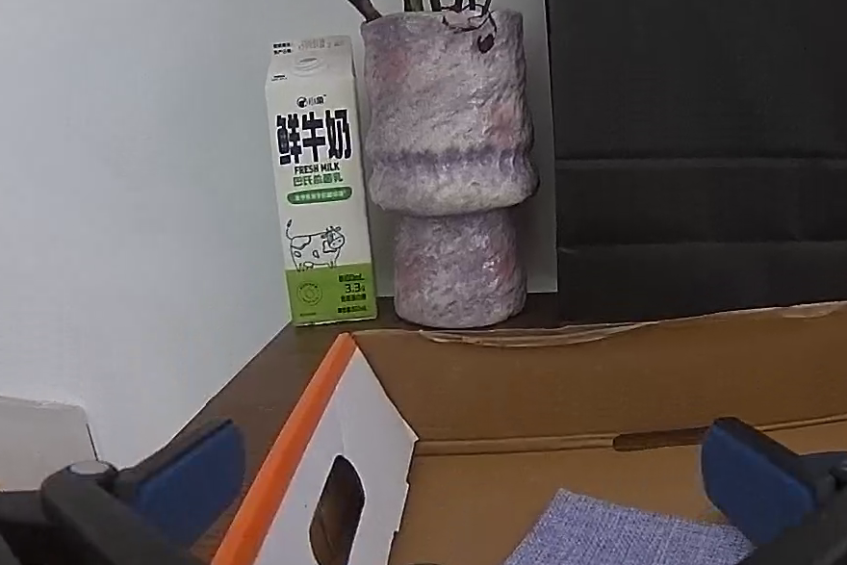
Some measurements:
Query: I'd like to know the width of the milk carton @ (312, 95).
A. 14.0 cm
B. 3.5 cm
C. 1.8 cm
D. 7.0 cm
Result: D
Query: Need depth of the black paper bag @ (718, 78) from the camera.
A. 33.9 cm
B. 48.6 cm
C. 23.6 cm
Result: B
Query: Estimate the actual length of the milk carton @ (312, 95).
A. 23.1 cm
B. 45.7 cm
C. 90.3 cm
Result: A
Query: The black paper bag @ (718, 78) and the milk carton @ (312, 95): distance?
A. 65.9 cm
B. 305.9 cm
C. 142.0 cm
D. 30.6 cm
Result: D
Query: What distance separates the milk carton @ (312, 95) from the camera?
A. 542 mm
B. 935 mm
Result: A
